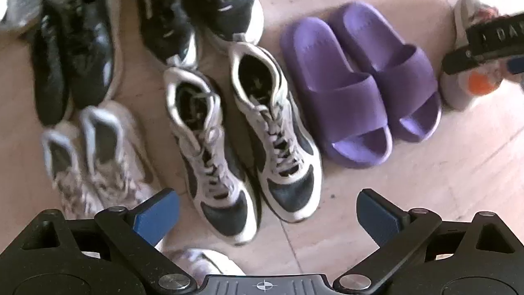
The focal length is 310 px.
Locate the white sneaker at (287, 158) in 3D relative to the camera. Output x, y, z in centimeters, where the axes are x right, y down, z forward. (2.5, 4.2, 39.6)
Using a camera-centered coordinate system with x right, y down, z forward, where is the purple slipper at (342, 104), in centimeters? (10.0, -2.9, 40.4)
